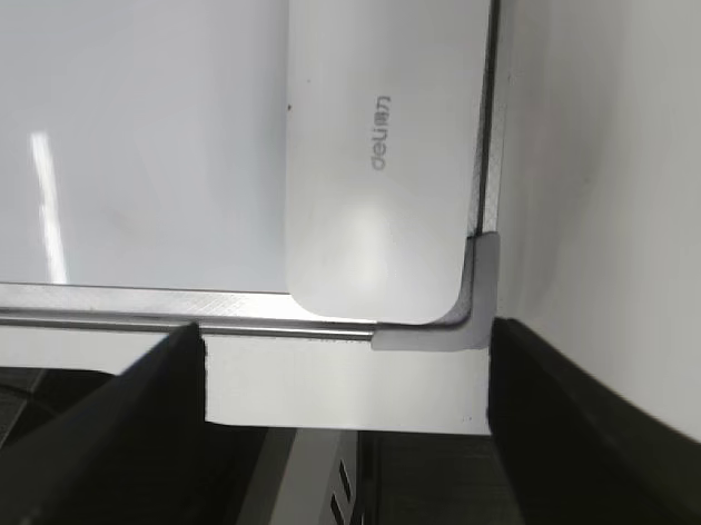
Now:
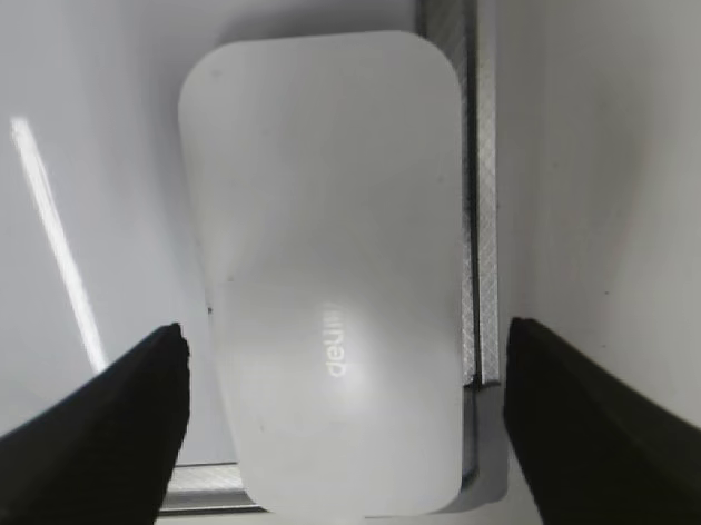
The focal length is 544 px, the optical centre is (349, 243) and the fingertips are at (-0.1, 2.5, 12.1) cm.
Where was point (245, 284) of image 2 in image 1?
[319, 84]
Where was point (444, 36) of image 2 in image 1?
out of view
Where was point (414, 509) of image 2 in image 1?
[417, 320]
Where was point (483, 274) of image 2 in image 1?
[493, 138]
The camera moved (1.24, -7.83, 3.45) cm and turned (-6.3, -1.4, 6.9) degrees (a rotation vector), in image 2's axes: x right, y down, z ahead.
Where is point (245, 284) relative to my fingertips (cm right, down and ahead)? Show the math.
Match in image 1: (319, 84)
Lens distortion: small
Corrected for the turn = (319, 84) rotated by (6.3, 1.4, -6.9) degrees = (308, 21)
Disparity in y = 21 − 284 = -263 px
Pixels from centre = 21 − 243 = -222 px
Depth = (focal length × move down − pixels from centre × move ahead) / disparity = (544 × (-7.83) − (-222) × 3.45) / (-263) = (-4259.52 − (-765.9)) / (-263) = -3493.62 / (-263) = 13.3 cm
Right of the camera = (x − centre x) × depth / focal length = (245 − 349) × 13.3 / 544 = -2.5 cm
Down from the camera = (y − centre y) × depth / focal length = (284 − 243) × 13.3 / 544 = 1.0 cm
From the fingertips = (right, down, depth) − fingertips = (-2.5, 1.0, 13.3) − (-0.1, 2.5, 12.1) = (-2.4, -1.5, 1.2) cm
Between the fingers? no
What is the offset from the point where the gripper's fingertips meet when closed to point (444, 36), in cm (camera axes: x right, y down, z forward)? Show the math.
Match in image 1: out of view, so can't triangulate
Depth by eye ≈ 14.2 cm
Right of the camera = (x − centre x) × depth / focal length = (444 − 349) × 14.2 / 544 = 2.5 cm
Down from the camera = (y − centre y) × depth / focal length = (36 − 243) × 14.2 / 544 = -5.4 cm
From the fingertips = (right, down, depth) − fingertips = (2.5, -5.4, 14.2) − (-0.1, 2.5, 12.1) = (2.6, -7.9, 2.1) cm
Between the fingers? no
